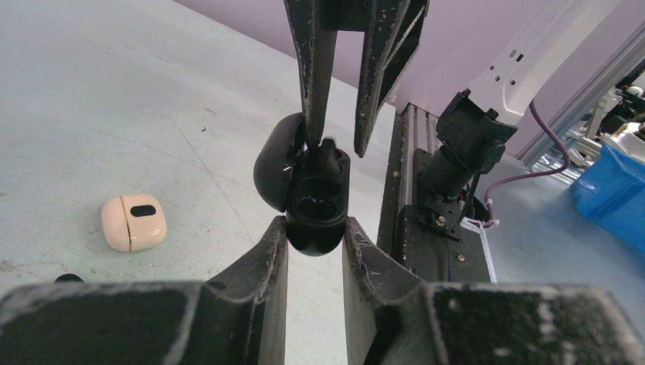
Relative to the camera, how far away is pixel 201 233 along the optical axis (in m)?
0.302

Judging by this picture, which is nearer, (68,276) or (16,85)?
(68,276)

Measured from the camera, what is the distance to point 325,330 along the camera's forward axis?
0.278 m

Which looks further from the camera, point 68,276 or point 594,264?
point 594,264

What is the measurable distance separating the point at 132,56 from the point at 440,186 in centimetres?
48.7

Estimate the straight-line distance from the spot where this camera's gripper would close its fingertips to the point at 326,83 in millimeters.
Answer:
70

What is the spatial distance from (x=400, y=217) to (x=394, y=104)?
0.410m

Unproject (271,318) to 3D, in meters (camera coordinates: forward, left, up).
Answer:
(0.074, 0.012, -0.031)

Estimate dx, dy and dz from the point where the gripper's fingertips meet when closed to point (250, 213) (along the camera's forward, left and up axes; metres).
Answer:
(0.193, 0.075, -0.014)

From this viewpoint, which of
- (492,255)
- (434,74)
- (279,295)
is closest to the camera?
(279,295)

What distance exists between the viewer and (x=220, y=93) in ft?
1.608

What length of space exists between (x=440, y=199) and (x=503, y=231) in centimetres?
12.0

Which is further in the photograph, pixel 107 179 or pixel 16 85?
pixel 16 85

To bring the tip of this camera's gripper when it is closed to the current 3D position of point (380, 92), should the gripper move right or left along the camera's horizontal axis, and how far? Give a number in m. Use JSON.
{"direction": "right", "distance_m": 0.029}

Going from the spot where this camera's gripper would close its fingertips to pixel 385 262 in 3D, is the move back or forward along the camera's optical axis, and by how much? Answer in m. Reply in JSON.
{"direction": "back", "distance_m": 0.058}

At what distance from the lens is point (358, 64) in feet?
2.379

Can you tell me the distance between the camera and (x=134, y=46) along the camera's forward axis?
0.500 meters

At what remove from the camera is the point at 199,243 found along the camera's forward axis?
11.57 inches

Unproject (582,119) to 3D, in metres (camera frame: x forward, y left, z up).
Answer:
(0.694, -0.552, 0.136)

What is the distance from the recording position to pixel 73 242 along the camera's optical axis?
253 millimetres

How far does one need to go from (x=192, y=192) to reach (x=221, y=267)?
9.2 centimetres

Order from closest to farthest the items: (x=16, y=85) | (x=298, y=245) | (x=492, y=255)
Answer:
(x=298, y=245)
(x=16, y=85)
(x=492, y=255)

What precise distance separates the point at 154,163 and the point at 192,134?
2.74 inches

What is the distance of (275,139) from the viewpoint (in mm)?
131

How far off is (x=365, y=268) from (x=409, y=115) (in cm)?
66.7

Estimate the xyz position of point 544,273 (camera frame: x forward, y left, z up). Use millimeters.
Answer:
(457, -311, -127)

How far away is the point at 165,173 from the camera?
338 millimetres
